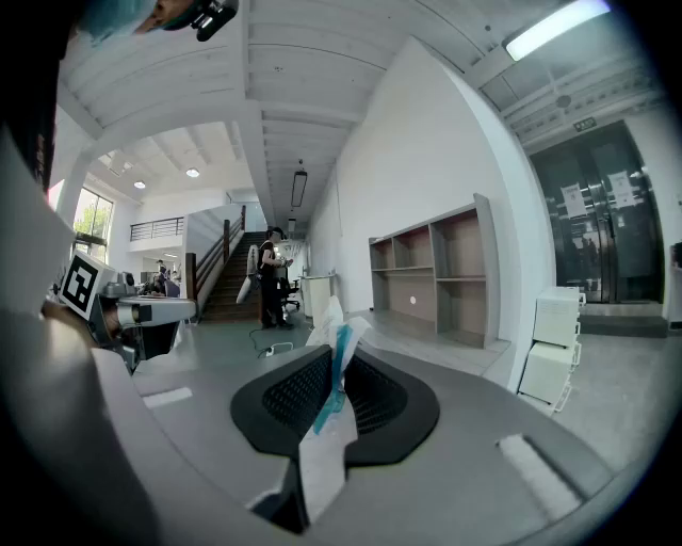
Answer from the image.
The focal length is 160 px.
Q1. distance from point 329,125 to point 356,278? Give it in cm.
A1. 197.8

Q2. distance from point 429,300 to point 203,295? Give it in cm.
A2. 390.5

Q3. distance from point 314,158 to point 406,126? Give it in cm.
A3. 181.8

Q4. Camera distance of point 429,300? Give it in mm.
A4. 882

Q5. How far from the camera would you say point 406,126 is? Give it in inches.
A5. 34.2

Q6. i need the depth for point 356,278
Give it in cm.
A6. 188.6

